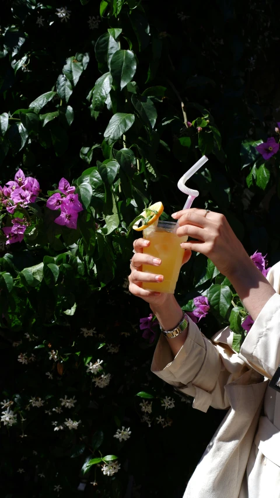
<question>What's the camera depth reading for the white straw?</question>
<answer>1.29 m</answer>
<question>Between the wristwatch and pixel x=34, y=126, which is at greater depth?</question>
<answer>pixel x=34, y=126</answer>
<question>Say whether the plastic cup at x=167, y=256 is located less than 3 m from the camera that shot this. Reply YES or NO.</question>
<answer>YES</answer>
<question>ok so pixel x=24, y=12 and the lemon slice, which one is further away from the camera in this shot</question>
<answer>pixel x=24, y=12</answer>
<question>Find the real distance, not the image one, between the wristwatch at x=177, y=328 and the plastic cup at x=167, y=256.</question>
<answer>0.19 m</answer>
